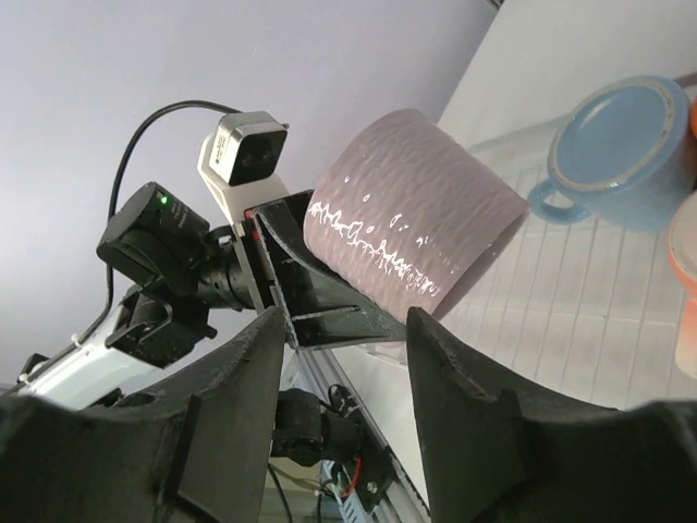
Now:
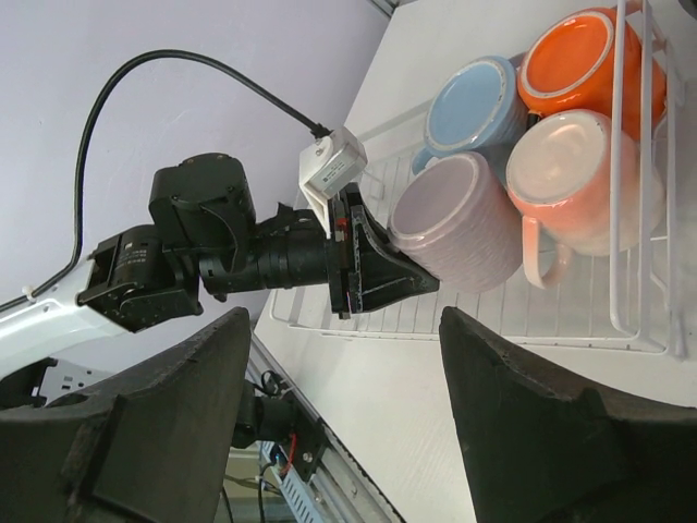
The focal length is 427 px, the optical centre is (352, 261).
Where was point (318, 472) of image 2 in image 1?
[381, 504]
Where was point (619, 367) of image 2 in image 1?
out of view
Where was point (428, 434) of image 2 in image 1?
hidden
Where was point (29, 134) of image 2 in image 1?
[126, 127]
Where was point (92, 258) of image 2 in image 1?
moved
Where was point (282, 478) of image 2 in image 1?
[343, 500]
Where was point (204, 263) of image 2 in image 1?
moved
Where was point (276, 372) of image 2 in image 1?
[344, 386]
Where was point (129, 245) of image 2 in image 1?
moved
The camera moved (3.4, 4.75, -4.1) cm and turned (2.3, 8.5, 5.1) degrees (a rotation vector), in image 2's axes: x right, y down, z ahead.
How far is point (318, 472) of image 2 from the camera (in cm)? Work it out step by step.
In image 1: (381, 504)
Lens distortion: small
With the camera's turn undone = (381, 504) rotated by (-2.3, -8.5, -5.1) degrees = (340, 526)
Disparity in y = 526 - 472 = 54 px
Pixels from centre = 526 - 261 = 265 px
Depth = (focal length * move down - pixels from centre * move ahead) / disparity = (427 * 4.75 - 265 * (-4.1)) / 54 = (2028.25 - (-1086.5)) / 54 = 3114.75 / 54 = 57.7 cm
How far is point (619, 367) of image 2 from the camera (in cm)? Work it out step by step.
In image 1: out of view, so can't triangulate
Depth by eye ≈ 34.4 cm
